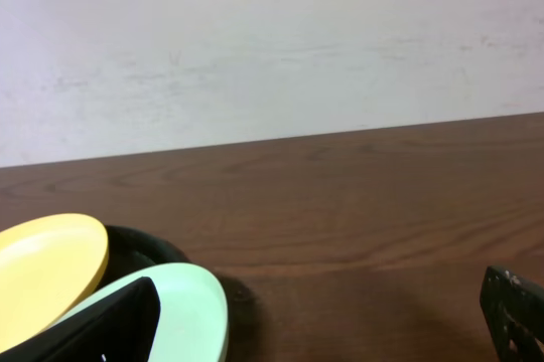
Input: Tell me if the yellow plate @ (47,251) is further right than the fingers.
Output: no
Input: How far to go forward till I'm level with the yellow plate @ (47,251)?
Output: 22.9 centimetres
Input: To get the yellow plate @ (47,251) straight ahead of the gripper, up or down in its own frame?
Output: down
